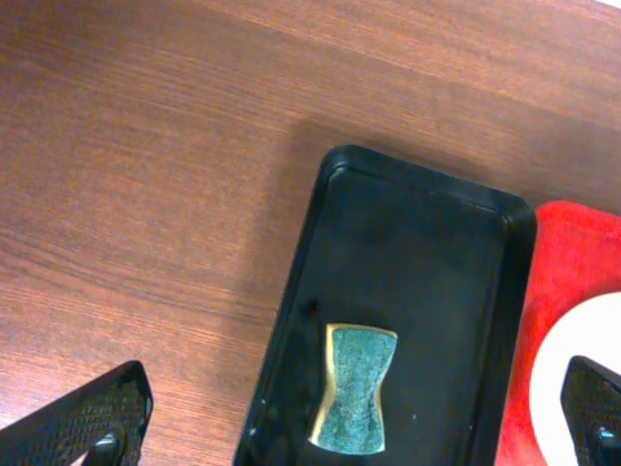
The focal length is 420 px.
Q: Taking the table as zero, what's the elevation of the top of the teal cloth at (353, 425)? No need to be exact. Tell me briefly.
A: Its top is 3 cm up.
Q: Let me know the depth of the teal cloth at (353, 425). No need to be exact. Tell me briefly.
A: 31 cm or so.
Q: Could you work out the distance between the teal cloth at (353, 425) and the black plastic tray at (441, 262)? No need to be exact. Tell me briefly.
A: That's roughly 15 cm.
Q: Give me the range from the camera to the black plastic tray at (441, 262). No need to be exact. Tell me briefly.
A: It's 37 cm away.
